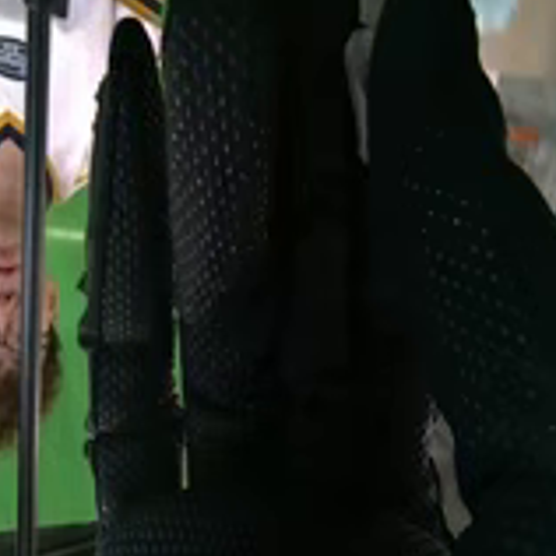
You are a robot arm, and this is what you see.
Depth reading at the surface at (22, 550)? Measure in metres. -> 0.4
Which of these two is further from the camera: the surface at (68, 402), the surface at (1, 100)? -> surface at (68, 402)
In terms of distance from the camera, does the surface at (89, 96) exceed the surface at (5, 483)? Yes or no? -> No
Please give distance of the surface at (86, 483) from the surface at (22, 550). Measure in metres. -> 1.1
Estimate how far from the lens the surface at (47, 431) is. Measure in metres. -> 1.3
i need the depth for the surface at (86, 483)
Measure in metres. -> 1.4
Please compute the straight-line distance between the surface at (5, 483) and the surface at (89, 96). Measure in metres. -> 0.9
